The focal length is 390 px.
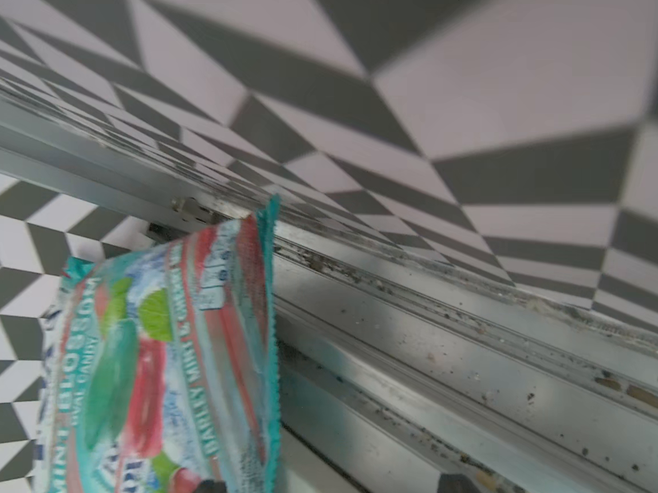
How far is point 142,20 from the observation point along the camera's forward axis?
5.0 cm

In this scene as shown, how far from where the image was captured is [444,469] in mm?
120

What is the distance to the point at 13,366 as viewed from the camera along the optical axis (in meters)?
0.208

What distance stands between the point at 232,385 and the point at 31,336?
167mm

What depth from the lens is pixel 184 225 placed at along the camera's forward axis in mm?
243

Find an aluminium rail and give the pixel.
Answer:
(562,386)

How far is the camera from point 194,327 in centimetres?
13.8

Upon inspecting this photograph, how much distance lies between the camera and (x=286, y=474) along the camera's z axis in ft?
0.418

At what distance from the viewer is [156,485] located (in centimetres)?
12.9

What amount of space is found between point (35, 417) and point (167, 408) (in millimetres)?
164

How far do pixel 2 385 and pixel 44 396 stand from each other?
63 mm

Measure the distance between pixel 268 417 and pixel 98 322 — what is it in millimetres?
97

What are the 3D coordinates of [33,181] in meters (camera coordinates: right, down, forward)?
(-0.153, -0.031, 0.188)

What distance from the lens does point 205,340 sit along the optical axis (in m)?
0.135

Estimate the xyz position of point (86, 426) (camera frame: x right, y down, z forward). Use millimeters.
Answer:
(-102, 71, 149)
